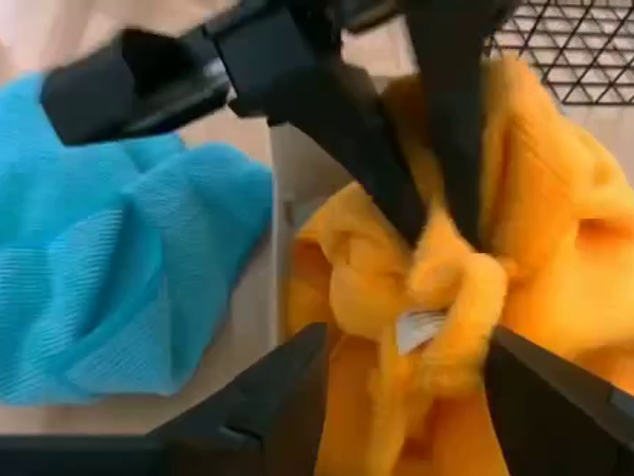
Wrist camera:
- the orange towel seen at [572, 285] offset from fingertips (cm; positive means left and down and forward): (-4.6, -0.5, 2.1)
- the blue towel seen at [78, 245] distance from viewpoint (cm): 17.8
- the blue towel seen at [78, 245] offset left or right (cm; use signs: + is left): 12.3
